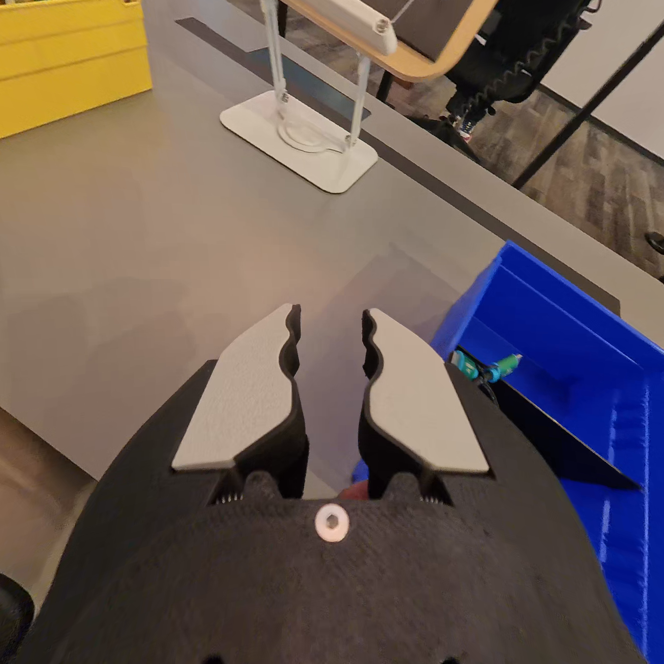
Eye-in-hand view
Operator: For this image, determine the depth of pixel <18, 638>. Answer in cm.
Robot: 13.0 centimetres
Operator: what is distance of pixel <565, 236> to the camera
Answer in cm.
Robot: 54.2 centimetres
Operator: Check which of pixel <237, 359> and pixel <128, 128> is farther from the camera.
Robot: Pixel <128, 128>
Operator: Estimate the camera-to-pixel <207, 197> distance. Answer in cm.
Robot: 35.2 centimetres
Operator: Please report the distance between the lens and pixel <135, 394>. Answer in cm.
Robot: 23.6 centimetres
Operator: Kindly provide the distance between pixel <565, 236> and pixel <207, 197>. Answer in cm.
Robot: 64.2 centimetres
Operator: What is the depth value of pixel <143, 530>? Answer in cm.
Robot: 5.1 centimetres
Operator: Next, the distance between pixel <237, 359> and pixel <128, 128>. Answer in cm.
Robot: 46.0 centimetres
